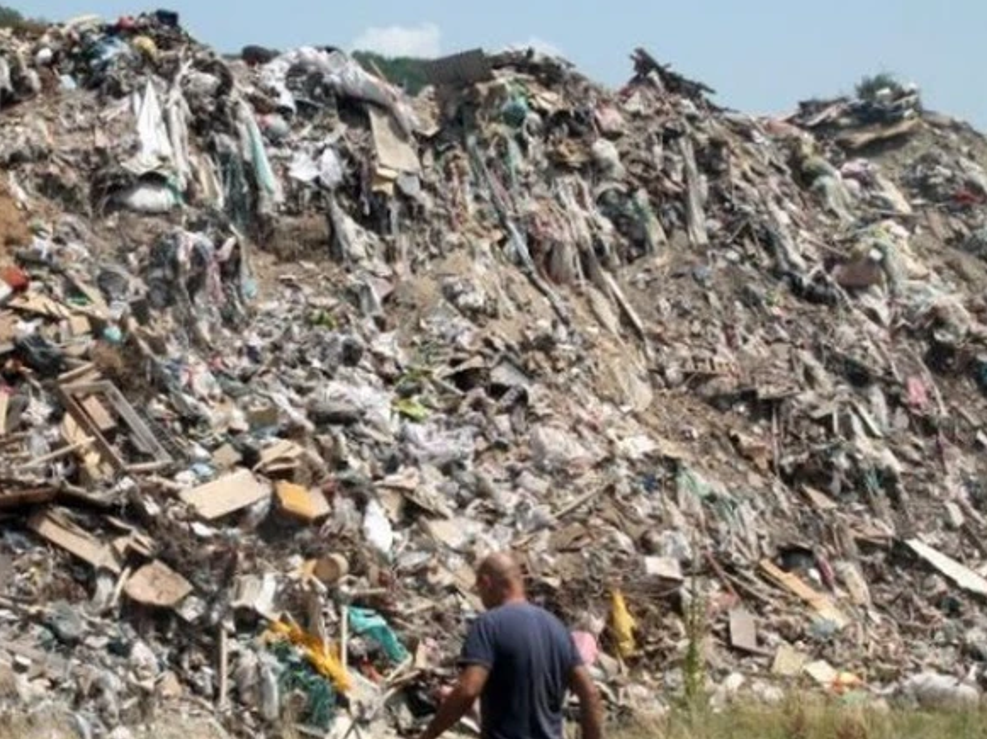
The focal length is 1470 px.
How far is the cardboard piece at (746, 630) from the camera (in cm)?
1130.5
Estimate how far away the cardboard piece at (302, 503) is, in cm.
1009.4
